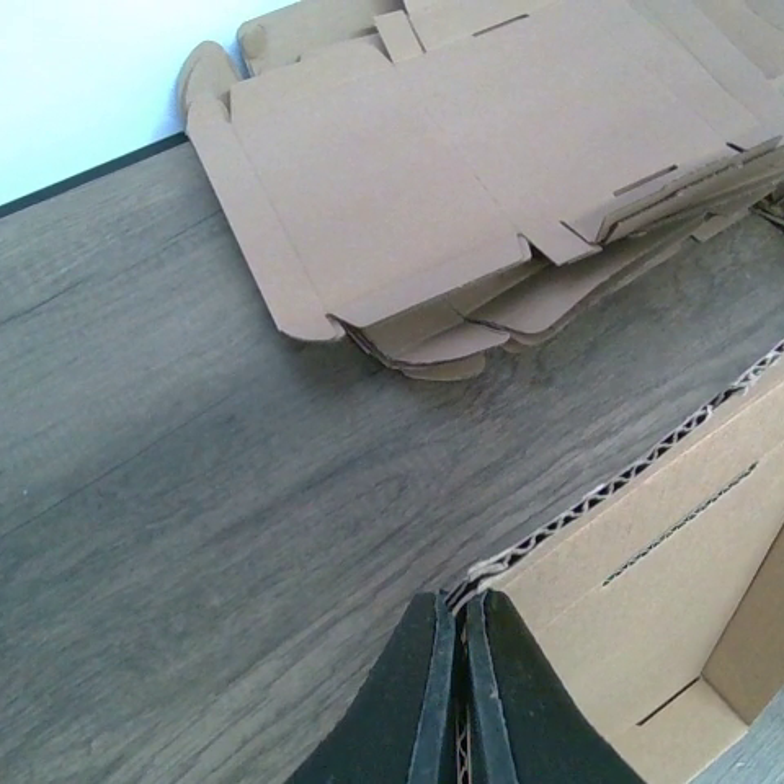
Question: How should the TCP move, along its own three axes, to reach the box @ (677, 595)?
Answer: 6.0 cm to the right, 5.1 cm down, 6.4 cm forward

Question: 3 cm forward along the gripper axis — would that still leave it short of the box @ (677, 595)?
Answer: Yes

